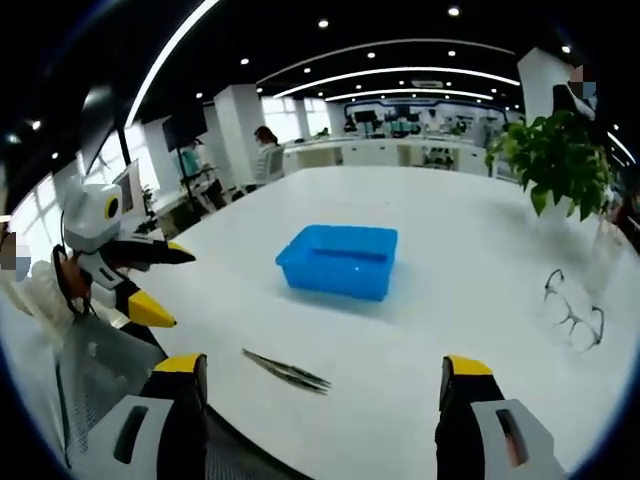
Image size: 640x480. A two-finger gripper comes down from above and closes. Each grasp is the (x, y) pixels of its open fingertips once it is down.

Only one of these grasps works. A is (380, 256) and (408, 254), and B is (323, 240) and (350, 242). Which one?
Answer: A

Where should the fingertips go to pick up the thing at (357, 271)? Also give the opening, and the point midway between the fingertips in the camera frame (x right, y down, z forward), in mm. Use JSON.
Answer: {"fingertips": [[381, 261], [404, 262]], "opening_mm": 35, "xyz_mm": [108, 7, 310]}

